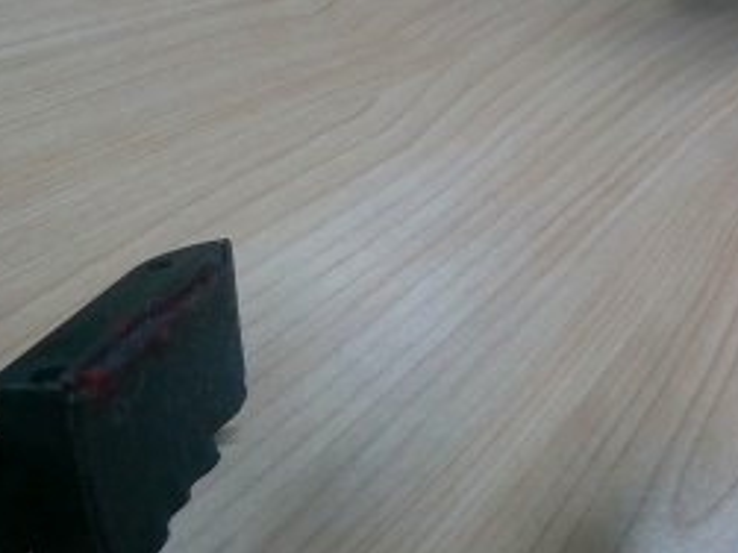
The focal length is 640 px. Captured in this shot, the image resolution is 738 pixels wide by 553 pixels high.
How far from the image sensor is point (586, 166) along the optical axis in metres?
0.178

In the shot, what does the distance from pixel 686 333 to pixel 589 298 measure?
2.4 cm

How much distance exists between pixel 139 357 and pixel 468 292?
0.088 m

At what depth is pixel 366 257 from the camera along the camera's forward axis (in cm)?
15.3

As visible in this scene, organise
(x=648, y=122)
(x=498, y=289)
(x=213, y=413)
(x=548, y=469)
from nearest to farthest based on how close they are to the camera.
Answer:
(x=213, y=413) < (x=548, y=469) < (x=498, y=289) < (x=648, y=122)

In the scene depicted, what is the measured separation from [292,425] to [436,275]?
0.158 ft

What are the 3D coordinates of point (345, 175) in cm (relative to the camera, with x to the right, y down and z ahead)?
(-0.6, -2.7, 17.1)

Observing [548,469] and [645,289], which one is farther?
[645,289]

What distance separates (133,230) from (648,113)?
0.156 m

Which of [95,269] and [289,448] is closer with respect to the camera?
[289,448]

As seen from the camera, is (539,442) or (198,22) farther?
(198,22)

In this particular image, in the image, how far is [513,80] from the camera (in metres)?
0.203

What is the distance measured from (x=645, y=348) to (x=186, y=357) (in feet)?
0.334

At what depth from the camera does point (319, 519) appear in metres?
0.115

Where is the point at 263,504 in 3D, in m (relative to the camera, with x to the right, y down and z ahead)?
(-0.018, 0.040, 0.116)

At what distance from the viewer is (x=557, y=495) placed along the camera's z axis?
11.7cm

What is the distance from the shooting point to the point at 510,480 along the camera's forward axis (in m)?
0.119

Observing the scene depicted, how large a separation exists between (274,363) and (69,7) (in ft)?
0.497

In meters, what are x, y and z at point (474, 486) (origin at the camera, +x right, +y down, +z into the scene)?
(0.020, 0.039, 0.118)

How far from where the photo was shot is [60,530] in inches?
2.66

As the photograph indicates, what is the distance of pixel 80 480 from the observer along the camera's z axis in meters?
0.066

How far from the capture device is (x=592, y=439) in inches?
4.90

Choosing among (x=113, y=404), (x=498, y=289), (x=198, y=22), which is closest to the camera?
(x=113, y=404)
